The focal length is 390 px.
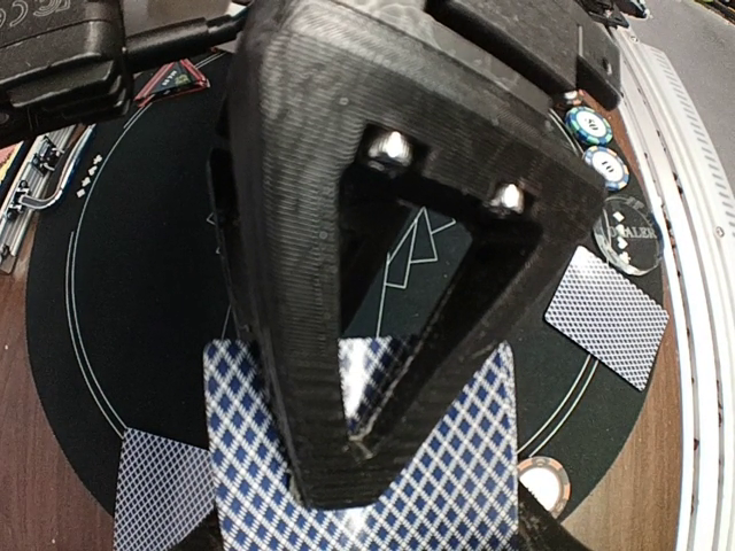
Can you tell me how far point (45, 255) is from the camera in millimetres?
218

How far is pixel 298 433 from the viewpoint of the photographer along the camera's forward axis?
56 millimetres

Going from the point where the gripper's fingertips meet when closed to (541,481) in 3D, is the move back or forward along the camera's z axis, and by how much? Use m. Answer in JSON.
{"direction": "forward", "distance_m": 0.080}

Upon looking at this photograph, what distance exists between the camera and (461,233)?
9.14 inches

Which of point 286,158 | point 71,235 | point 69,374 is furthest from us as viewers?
point 71,235

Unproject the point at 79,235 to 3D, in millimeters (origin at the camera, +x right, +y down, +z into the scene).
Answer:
(-219, -38, 224)

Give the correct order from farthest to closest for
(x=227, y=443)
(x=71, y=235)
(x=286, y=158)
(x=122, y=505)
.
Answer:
(x=71, y=235)
(x=122, y=505)
(x=227, y=443)
(x=286, y=158)

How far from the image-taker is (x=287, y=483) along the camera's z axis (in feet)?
0.204

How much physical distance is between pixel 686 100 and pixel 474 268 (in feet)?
1.501

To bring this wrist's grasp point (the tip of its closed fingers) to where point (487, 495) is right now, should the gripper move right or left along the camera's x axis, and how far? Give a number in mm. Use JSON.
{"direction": "right", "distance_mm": 20}

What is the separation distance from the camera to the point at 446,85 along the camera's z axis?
0.042 metres

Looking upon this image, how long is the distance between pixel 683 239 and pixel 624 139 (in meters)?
0.101

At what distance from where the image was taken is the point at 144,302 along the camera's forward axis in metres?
0.210

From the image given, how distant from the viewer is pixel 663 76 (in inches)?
12.51

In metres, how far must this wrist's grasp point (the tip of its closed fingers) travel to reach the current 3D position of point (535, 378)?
0.140

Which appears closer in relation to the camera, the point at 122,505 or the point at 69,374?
the point at 122,505

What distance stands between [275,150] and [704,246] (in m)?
0.347

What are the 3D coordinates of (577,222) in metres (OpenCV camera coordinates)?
(0.035, -0.011, 0.061)

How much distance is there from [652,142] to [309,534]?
386mm

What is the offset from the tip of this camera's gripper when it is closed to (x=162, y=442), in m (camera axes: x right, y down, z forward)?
(-0.120, 0.033, 0.086)

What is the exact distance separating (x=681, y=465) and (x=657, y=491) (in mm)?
27

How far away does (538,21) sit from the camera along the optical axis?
0.048m

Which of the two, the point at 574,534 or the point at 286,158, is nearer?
the point at 286,158

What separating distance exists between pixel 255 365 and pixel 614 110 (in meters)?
0.376

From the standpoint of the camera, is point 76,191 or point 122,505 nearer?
point 122,505

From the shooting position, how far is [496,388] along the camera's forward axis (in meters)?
0.071

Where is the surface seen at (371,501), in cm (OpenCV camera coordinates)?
(-0.1, 4.0, 6.4)
